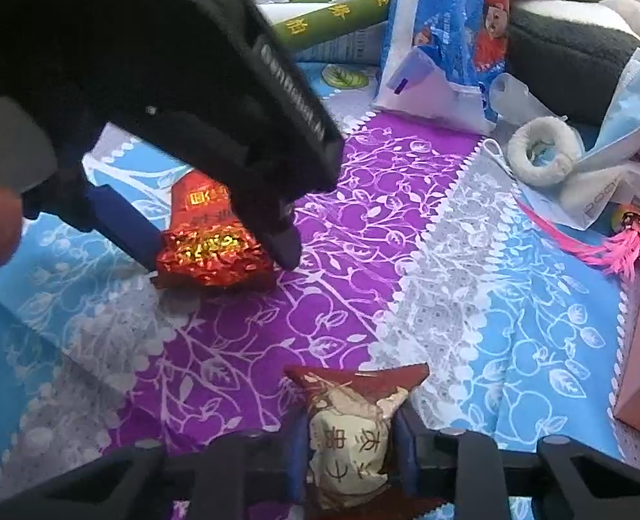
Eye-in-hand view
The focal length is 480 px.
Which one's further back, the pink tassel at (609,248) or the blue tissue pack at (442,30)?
the blue tissue pack
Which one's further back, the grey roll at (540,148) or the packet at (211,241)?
the grey roll
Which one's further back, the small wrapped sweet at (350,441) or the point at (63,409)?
the point at (63,409)
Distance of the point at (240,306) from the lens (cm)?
~20.1 cm
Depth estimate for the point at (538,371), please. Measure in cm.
~18.0 cm
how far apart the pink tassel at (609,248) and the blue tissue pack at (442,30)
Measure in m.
~0.180 m
